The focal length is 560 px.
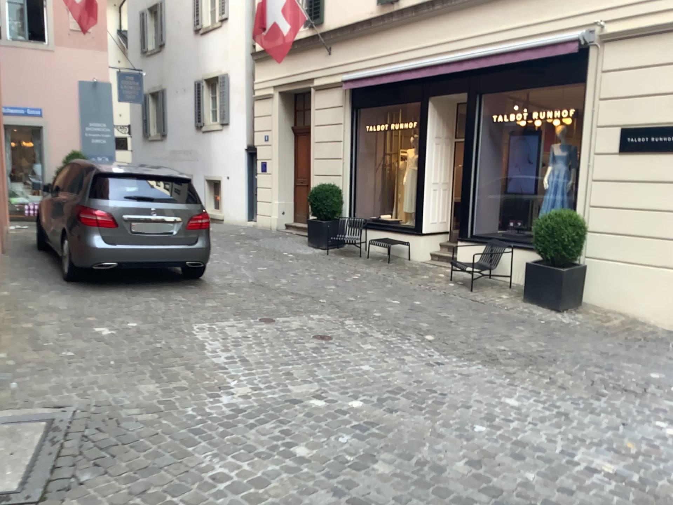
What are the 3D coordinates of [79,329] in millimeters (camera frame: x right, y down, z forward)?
(-2176, 656, 4797)

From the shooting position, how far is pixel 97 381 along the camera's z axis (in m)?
3.63

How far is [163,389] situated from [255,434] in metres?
0.88

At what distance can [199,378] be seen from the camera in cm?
383

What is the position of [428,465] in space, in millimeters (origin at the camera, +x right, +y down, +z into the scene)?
(497, 1083, 2828)

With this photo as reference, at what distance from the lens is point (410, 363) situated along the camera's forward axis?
4641mm

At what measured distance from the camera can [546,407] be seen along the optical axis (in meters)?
3.87

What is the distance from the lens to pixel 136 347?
175 inches

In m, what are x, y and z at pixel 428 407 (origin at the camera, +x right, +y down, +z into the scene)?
(0.64, 1.02, 3.65)

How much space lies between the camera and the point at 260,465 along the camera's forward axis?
267 cm

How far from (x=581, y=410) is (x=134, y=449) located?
2.95 meters

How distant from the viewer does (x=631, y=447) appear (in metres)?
3.32

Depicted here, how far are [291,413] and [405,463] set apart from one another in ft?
2.68

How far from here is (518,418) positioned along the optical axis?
3.61m

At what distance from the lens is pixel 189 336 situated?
486 centimetres
